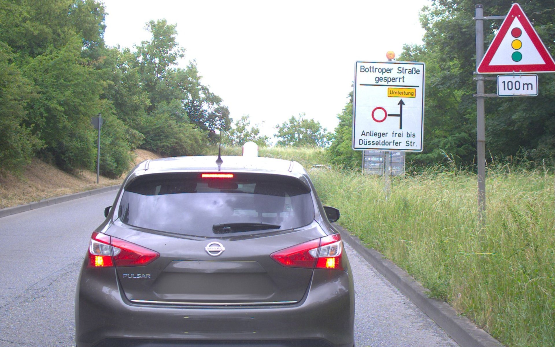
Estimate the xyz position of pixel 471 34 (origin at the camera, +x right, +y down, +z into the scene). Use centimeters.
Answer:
(614, -423, 3115)

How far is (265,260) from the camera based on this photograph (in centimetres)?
584

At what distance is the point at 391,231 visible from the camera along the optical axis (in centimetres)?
1465

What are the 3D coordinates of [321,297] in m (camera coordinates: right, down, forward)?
(0.27, 0.75, 5.85)

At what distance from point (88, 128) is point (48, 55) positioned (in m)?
4.38

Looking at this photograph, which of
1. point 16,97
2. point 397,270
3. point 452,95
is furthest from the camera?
point 452,95

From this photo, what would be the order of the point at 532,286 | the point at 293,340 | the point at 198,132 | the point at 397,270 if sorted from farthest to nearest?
the point at 198,132
the point at 397,270
the point at 532,286
the point at 293,340

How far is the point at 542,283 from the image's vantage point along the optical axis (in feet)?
24.6

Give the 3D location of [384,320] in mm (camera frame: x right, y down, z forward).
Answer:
(1039, 1425, 9429)

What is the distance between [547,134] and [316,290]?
101 ft

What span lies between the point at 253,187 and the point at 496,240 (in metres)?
3.57

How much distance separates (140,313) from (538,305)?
2.93 m

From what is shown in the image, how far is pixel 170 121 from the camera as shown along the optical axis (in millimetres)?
71630

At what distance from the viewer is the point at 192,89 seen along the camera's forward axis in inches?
3102

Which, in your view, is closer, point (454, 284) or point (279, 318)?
point (279, 318)

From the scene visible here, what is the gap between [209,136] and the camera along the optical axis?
75.5 m

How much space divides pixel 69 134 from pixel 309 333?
98.3ft

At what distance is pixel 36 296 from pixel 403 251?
5159 mm

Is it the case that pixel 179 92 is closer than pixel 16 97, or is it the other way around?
pixel 16 97

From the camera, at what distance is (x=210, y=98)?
258ft

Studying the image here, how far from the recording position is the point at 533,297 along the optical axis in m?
7.19

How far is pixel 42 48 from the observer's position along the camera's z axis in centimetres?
3898

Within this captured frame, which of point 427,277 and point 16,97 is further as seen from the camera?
point 16,97
